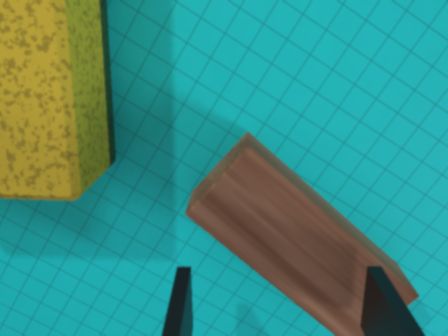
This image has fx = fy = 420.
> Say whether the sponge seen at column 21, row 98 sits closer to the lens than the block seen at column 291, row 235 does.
yes
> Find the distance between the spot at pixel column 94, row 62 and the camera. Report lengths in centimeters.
about 11.9 centimeters
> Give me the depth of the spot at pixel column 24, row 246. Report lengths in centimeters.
about 15.6 centimeters
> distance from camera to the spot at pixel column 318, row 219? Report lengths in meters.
about 0.125 meters
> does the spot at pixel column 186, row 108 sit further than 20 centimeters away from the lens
no
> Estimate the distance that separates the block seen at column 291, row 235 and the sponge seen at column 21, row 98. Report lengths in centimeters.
about 8.3 centimeters
